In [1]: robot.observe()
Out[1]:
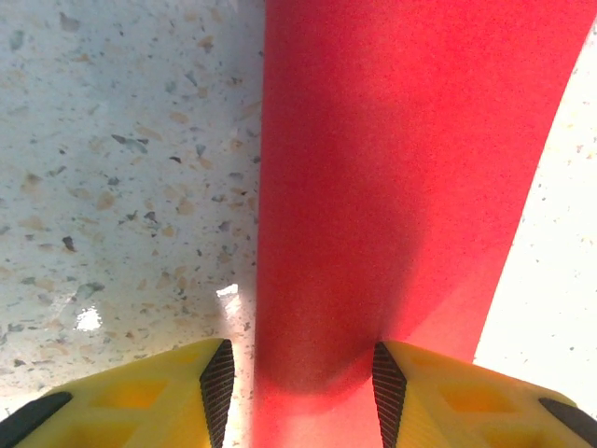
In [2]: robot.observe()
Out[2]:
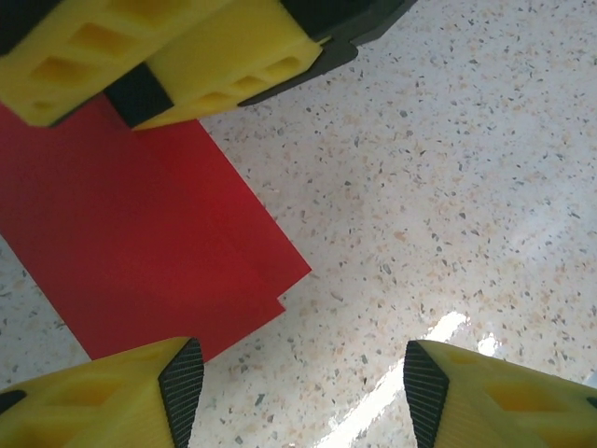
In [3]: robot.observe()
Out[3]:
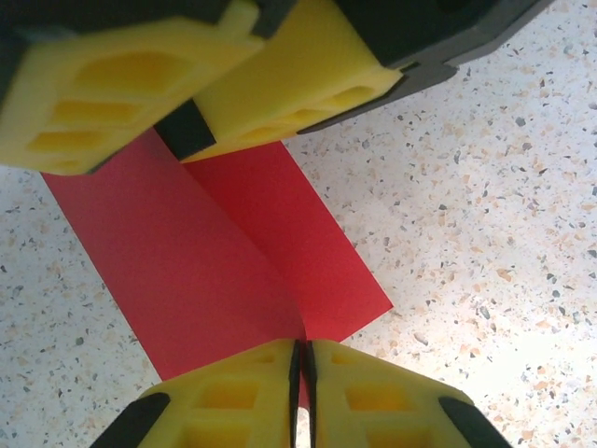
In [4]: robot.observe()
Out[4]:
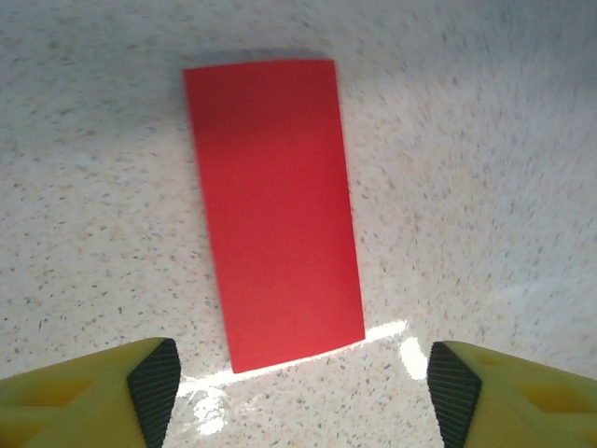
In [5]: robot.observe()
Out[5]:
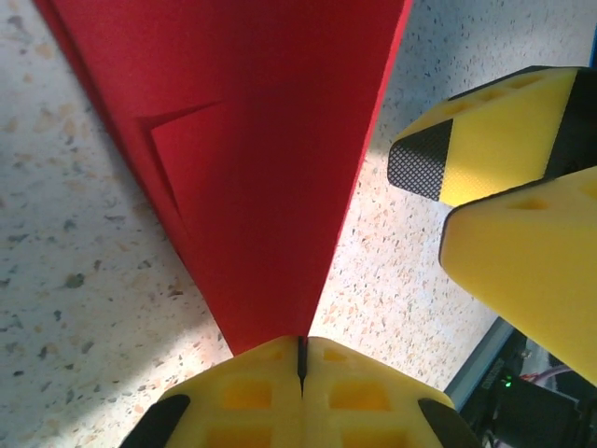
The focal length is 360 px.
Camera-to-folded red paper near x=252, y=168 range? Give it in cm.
about 8.9 cm
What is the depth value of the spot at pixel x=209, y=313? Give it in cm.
about 10.5 cm
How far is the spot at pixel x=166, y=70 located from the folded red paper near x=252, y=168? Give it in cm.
about 2.8 cm
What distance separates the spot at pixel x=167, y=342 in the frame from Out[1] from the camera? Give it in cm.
about 9.4 cm
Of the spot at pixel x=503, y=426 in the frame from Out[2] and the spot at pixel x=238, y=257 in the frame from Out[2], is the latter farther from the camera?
yes
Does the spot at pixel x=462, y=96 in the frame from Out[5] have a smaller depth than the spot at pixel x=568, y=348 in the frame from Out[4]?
yes
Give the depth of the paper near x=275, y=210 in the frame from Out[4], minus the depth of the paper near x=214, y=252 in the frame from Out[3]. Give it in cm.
9.1 cm
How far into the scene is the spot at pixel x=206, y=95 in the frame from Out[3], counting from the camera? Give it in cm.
about 7.8 cm
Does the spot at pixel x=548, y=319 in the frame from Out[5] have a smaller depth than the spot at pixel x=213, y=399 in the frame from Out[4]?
yes
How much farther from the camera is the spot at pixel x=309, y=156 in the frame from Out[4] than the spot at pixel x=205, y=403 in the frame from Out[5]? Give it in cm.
18.2 cm
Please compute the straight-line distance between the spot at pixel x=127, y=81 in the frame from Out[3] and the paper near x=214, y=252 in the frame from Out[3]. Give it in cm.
about 11.5 cm
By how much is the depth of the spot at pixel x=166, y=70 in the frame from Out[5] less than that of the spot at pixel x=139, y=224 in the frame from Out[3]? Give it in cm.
7.6 cm
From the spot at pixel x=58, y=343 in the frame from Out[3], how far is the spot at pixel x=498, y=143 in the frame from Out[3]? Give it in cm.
about 20.2 cm
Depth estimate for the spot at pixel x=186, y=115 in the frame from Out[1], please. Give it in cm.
about 7.5 cm
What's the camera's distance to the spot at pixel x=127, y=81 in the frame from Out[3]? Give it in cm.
about 4.0 cm
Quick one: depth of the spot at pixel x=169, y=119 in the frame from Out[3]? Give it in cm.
about 8.7 cm
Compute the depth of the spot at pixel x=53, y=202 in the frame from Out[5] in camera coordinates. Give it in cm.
about 7.2 cm
